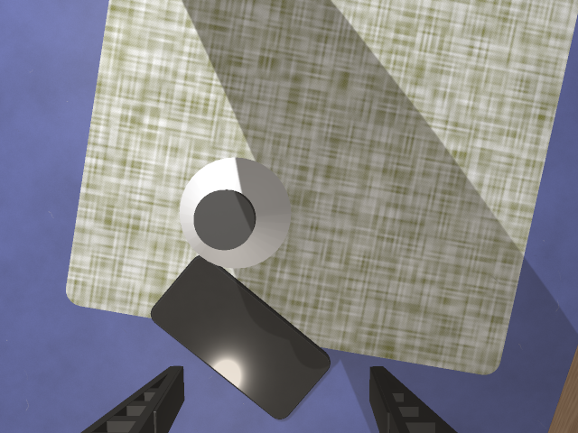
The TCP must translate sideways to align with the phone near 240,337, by 4.3 centimeters left.
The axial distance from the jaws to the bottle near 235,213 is 5.3 centimeters.
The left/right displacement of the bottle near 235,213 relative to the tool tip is 2.3 centimeters left.
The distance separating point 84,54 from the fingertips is 34.2 centimeters.
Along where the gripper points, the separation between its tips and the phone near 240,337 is 21.5 centimeters.
